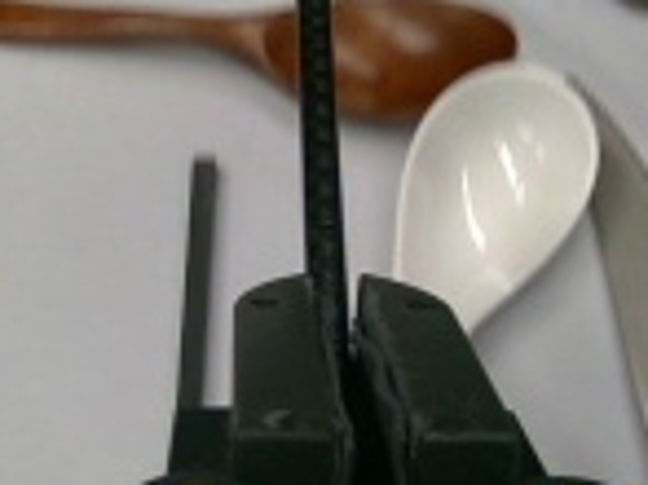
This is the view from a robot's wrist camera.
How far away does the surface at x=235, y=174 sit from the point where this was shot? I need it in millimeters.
Close to 246 millimeters.
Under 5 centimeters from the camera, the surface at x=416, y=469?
No
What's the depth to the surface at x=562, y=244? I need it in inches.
It's roughly 9.1 inches from the lens.
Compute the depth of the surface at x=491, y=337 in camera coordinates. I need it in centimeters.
Looks like 21.9 centimeters.
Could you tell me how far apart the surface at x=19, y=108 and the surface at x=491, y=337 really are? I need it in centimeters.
They're about 14.2 centimeters apart.
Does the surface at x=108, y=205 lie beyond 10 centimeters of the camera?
Yes
